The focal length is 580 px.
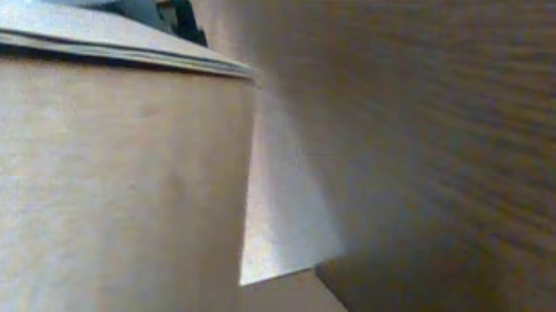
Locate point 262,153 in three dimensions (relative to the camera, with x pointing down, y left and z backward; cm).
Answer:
(-0.2, 0.9, -35.1)

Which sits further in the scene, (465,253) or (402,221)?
(402,221)

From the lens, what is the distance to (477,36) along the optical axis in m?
0.138

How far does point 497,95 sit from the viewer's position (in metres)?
0.135

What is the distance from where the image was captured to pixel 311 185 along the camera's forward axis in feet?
0.911

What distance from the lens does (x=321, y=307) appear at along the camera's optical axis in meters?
0.267

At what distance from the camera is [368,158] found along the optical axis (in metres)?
0.209

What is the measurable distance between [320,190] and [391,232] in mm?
69

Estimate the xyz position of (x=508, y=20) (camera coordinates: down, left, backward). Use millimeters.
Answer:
(-30, -51, -126)

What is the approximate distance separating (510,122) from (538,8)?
0.027 meters

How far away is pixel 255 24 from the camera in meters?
0.315

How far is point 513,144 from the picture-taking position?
0.132m

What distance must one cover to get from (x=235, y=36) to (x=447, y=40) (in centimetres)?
22.5

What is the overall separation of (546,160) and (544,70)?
1.9 cm

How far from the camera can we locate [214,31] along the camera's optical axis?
1.352ft

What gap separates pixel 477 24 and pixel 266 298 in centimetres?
18.5

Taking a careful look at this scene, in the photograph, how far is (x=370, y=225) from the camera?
0.219m

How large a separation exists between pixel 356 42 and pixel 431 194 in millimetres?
61

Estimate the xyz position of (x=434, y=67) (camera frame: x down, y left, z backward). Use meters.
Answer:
(-0.024, -0.043, -0.157)
